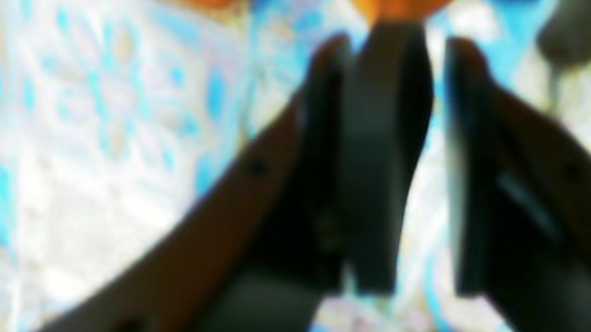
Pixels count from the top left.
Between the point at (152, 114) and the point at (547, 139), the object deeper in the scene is the point at (152, 114).
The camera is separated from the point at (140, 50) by 24 centimetres.
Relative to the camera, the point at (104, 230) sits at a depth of 30 centimetres.
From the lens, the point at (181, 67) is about 23 centimetres away.
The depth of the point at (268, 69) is 22 centimetres.
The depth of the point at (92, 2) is 23 centimetres.
